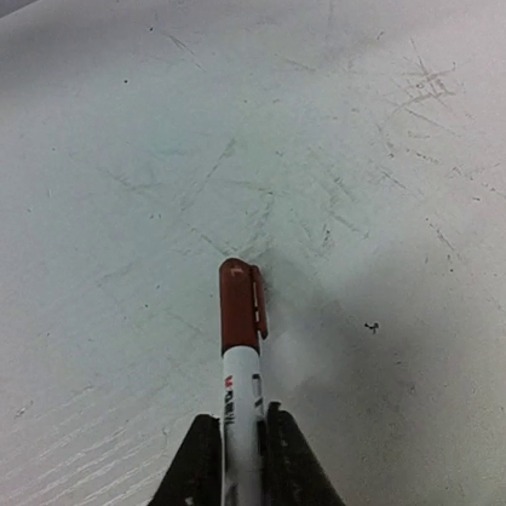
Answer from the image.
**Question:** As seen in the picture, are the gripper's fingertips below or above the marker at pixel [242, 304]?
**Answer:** below

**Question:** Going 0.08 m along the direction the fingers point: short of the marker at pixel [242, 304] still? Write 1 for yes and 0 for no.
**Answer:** 0

